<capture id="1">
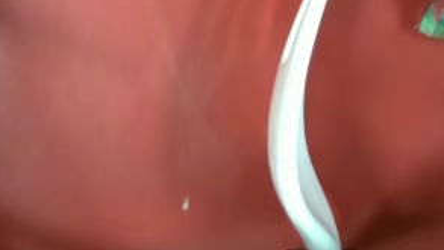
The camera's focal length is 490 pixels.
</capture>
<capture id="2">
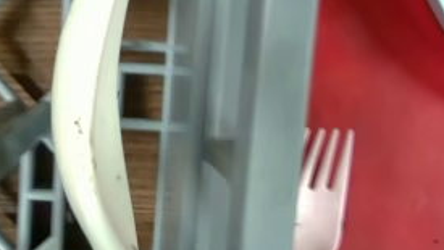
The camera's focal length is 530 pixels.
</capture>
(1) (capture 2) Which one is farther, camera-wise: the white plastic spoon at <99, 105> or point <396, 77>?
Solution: Point <396, 77>
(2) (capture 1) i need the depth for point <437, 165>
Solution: Approx. 96 mm
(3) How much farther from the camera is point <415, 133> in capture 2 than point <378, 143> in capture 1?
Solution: 112 mm
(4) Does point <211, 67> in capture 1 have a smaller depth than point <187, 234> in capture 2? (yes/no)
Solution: Yes
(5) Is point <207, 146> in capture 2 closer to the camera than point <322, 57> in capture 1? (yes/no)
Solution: No
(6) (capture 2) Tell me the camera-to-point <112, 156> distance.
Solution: Approx. 93 mm
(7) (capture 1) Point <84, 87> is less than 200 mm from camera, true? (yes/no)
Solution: Yes
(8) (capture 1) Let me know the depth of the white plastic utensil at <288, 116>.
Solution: Approx. 96 mm
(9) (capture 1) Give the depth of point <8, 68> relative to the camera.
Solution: Approx. 98 mm
